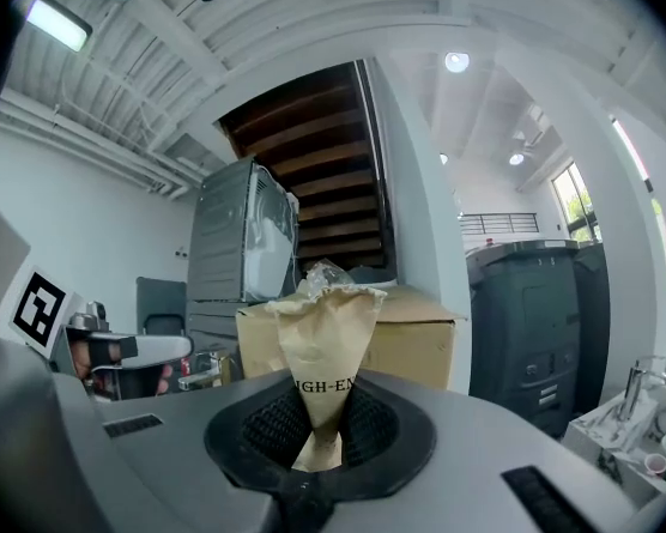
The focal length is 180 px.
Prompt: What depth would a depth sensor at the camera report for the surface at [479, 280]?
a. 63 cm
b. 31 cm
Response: a. 63 cm

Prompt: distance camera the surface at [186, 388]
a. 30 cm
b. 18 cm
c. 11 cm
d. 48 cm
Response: a. 30 cm

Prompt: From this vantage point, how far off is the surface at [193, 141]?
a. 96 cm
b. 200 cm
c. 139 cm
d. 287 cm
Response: c. 139 cm

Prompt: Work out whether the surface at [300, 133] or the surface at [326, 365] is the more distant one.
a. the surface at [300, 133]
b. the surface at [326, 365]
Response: a. the surface at [300, 133]

